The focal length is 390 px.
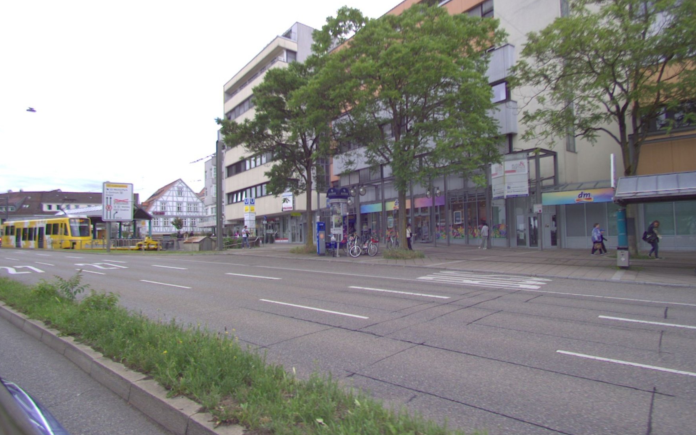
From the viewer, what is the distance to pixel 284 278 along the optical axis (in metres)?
13.4

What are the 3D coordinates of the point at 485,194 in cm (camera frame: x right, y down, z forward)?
(879, -142, 2514)

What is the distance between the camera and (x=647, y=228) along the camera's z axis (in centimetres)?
1700

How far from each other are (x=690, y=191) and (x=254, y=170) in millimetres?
43725

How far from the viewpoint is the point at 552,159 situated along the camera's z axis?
25135mm

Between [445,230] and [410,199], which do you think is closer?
[445,230]

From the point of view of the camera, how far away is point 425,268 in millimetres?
16153

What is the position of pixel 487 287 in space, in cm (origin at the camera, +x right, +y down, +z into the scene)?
(400, 193, 1124)

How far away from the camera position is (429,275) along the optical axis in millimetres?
14187

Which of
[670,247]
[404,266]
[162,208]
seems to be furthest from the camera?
[162,208]

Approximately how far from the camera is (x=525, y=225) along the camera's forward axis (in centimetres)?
2580

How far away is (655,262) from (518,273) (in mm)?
6554

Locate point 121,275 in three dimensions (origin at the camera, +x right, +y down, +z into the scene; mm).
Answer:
(-8129, 2006, 14238)

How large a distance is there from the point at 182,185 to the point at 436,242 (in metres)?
57.9

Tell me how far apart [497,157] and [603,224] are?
8110 mm

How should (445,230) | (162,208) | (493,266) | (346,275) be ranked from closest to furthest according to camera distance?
(346,275)
(493,266)
(445,230)
(162,208)

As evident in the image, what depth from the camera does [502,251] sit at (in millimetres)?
23011

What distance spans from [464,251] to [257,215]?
30.9m

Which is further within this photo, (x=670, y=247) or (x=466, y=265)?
(x=670, y=247)

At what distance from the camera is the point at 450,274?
14287mm

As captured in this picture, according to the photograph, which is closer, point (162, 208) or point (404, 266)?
point (404, 266)

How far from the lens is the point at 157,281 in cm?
1225

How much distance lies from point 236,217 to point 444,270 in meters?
42.9
